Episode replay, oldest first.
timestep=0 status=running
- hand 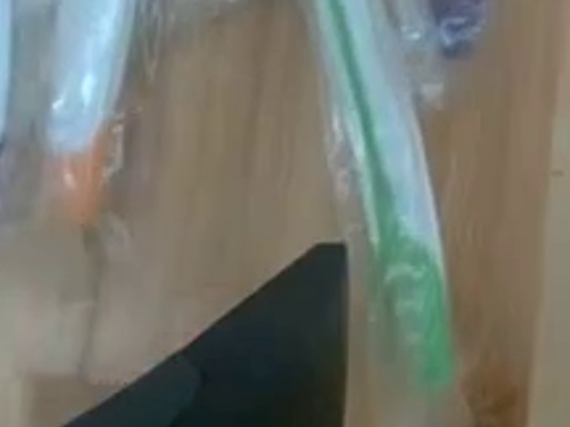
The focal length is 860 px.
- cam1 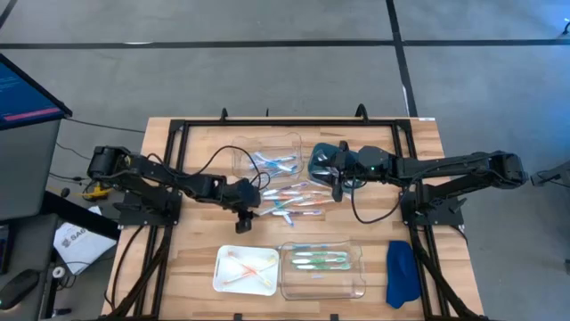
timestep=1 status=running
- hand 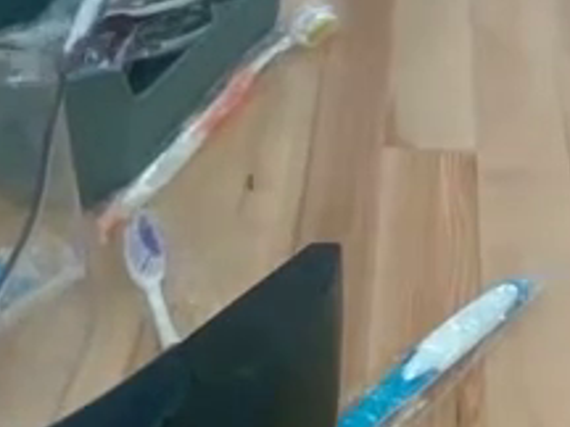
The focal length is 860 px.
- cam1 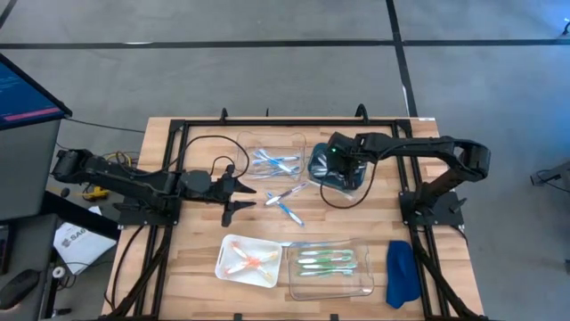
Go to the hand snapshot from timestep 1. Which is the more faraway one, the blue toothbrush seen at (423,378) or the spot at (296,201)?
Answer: the spot at (296,201)
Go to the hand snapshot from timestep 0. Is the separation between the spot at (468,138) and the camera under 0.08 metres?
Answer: no
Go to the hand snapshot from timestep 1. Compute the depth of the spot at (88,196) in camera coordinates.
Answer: 0.376 metres
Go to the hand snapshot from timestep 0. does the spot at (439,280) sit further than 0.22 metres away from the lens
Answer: no
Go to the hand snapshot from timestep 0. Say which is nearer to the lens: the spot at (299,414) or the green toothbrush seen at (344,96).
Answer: the spot at (299,414)
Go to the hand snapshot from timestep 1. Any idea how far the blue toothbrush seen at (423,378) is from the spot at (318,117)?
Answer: 0.156 metres
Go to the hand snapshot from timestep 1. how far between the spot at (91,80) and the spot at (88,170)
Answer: 0.048 metres
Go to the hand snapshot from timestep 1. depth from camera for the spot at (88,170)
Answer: 0.365 metres
